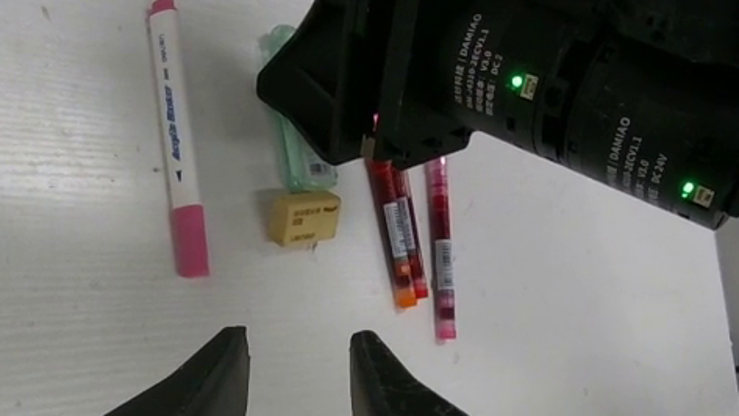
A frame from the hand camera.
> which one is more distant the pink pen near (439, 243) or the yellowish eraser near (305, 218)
the pink pen
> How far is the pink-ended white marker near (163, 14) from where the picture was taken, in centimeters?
26.3 cm
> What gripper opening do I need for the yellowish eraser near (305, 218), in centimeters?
2.4 cm
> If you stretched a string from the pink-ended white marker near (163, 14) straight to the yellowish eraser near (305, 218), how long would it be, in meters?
0.108 m
